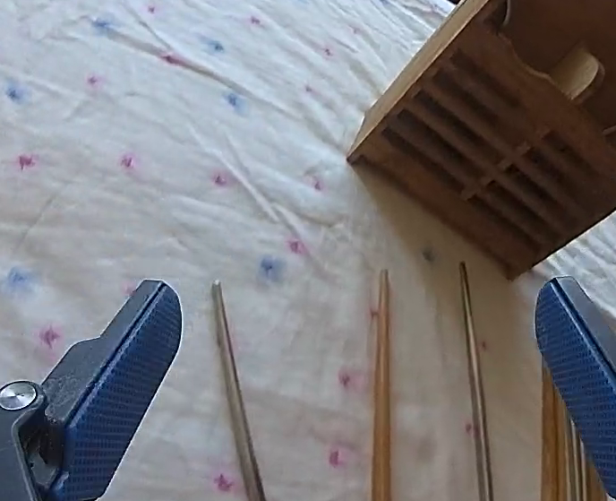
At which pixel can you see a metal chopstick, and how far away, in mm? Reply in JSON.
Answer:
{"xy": [254, 472], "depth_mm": 196}

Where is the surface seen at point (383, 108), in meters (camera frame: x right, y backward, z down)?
(0.043, -0.307, -0.080)

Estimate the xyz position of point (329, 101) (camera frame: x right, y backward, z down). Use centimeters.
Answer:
(1.3, -33.8, -9.3)

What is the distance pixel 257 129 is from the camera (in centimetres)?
29.0

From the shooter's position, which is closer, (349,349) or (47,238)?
(47,238)

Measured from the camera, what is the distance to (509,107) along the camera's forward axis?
0.268 m

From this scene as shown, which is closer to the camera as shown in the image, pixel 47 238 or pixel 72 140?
pixel 47 238

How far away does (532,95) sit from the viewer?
0.847 ft

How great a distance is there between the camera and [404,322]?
278 mm

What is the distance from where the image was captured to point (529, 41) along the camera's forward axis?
0.292 metres

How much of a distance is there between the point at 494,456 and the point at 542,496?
1.66 inches

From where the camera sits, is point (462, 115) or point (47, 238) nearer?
point (47, 238)

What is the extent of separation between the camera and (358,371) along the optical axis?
247 mm

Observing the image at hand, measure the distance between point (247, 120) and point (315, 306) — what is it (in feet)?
0.348

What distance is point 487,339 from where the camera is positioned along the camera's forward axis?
0.308 m

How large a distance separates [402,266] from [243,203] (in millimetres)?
95

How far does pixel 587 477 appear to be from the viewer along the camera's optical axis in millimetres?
287

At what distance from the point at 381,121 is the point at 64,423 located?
255 millimetres
